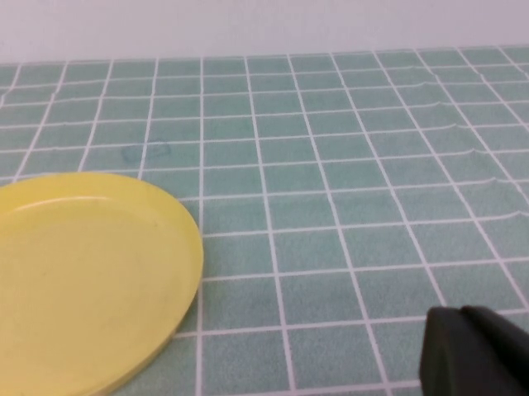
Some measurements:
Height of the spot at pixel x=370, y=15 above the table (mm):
39
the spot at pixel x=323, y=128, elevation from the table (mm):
0
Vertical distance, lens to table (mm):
243
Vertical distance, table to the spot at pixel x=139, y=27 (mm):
34
